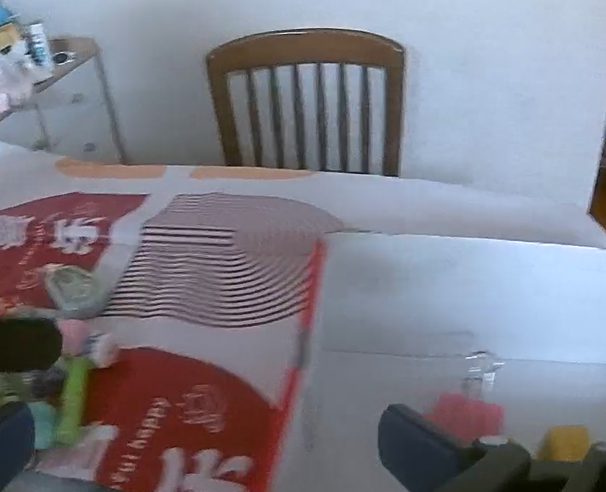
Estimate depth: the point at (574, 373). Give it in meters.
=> roughly 0.382m
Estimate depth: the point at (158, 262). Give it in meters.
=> roughly 0.513m
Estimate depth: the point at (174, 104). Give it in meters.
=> roughly 1.312m
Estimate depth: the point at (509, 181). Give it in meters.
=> roughly 1.292m
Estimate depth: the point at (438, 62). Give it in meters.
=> roughly 1.150m
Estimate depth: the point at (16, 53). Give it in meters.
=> roughly 1.041m
